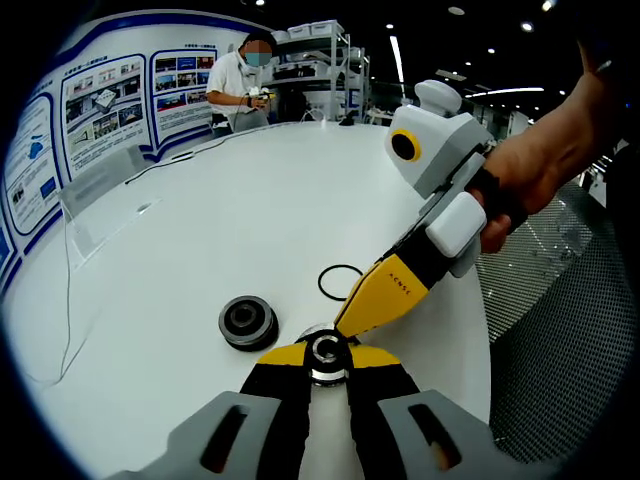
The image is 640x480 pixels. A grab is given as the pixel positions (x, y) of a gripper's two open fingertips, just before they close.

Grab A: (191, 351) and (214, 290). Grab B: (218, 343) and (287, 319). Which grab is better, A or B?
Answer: B

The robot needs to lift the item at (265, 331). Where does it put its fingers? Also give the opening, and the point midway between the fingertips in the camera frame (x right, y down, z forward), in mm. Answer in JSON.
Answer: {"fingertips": [[214, 344], [286, 307]], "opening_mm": 65, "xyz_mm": [-57, 62, 146]}

